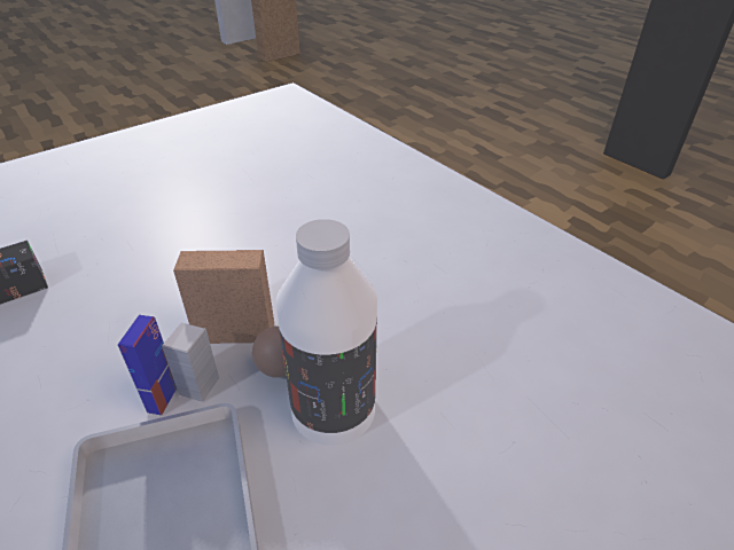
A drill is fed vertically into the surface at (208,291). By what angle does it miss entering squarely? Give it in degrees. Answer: 90
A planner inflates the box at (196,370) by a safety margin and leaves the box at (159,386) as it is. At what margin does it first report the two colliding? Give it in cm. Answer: 0.4
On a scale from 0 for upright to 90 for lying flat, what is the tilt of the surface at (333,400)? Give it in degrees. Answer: 0
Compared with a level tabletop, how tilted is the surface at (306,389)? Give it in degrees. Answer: 90
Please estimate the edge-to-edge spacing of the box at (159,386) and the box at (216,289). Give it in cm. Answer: 4.3
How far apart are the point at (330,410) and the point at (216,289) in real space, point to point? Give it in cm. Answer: 13.4
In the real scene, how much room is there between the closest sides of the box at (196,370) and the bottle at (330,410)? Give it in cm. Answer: 6.4
